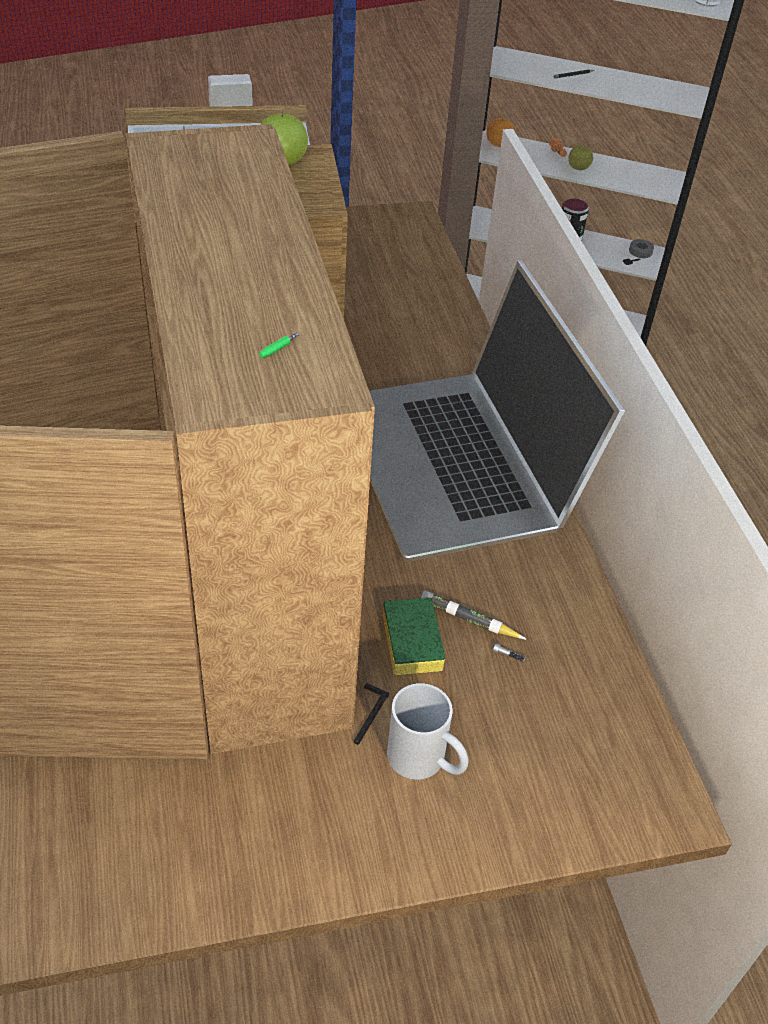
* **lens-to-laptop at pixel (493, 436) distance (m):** 1.70
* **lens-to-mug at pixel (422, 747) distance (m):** 1.25
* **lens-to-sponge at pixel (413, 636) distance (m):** 1.41
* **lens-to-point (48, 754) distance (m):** 1.29
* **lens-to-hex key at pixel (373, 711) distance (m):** 1.35
